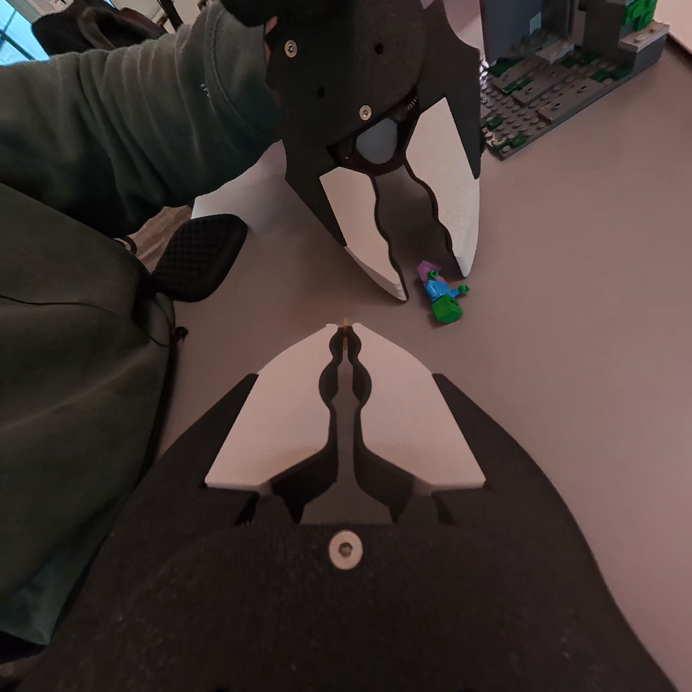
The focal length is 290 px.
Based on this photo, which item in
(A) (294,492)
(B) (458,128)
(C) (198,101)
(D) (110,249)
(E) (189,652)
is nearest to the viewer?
(E) (189,652)

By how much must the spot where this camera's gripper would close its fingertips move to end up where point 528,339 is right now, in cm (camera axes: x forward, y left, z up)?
(1.3, -9.9, -0.5)

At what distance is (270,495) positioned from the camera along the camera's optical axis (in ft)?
0.20

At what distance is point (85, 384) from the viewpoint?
264 mm

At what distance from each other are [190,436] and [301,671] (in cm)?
5.3

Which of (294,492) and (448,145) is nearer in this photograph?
(294,492)

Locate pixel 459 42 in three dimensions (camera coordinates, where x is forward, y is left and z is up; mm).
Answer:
(128, -50, 133)

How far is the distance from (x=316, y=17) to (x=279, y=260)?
0.648ft

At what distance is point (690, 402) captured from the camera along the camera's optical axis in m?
0.12

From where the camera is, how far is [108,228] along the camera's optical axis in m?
0.35

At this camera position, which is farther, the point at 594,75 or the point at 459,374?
the point at 594,75

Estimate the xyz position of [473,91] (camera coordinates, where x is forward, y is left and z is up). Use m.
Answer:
(0.135, -0.059, 0.118)

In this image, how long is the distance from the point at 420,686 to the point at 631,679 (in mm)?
30

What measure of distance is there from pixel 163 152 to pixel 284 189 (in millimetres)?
130

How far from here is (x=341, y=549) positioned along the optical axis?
5.2 centimetres

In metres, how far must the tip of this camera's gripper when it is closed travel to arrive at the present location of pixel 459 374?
0.07

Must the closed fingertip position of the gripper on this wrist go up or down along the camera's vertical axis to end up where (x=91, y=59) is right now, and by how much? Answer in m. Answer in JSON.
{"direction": "up", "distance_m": 0.243}

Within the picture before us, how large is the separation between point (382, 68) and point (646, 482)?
208 millimetres

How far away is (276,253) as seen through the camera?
0.32 meters

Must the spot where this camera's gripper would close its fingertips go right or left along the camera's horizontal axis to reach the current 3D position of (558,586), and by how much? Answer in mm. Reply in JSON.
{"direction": "right", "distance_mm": 35}

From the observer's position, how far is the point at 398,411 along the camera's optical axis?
0.267 feet

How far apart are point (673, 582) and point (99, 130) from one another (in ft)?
1.59

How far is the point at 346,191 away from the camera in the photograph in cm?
16.4

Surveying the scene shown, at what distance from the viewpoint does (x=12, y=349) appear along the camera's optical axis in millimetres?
238

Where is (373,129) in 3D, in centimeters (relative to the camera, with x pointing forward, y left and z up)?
(16.0, -1.5, 11.9)

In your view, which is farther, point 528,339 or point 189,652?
point 528,339

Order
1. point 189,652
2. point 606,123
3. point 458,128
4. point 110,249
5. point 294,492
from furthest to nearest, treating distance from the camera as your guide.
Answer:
point 110,249
point 606,123
point 458,128
point 294,492
point 189,652
